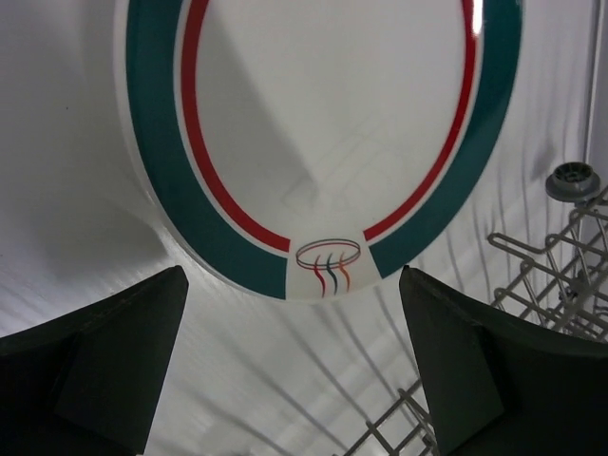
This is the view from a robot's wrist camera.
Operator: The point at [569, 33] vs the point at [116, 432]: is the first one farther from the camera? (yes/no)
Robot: yes
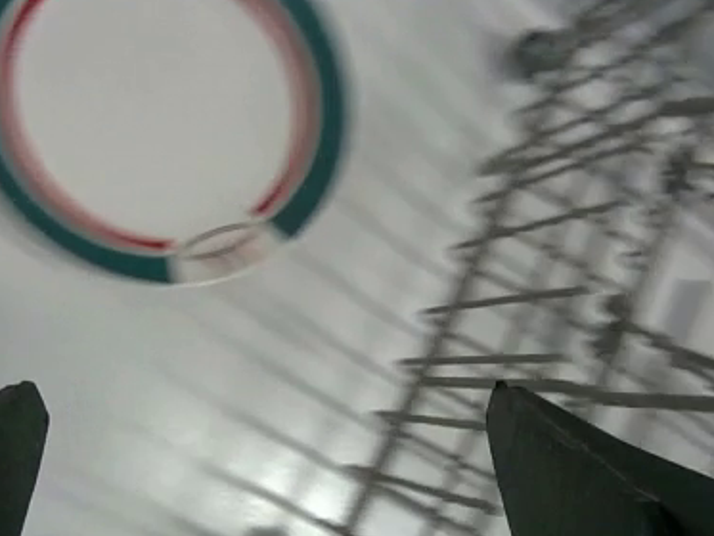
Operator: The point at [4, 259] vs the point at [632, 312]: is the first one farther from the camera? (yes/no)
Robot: no
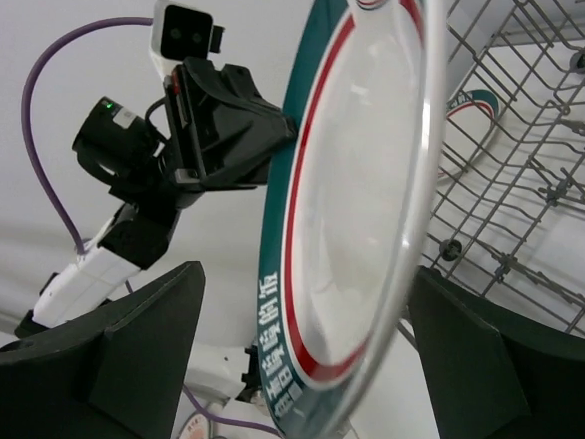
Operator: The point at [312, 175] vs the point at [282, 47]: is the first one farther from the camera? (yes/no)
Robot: no
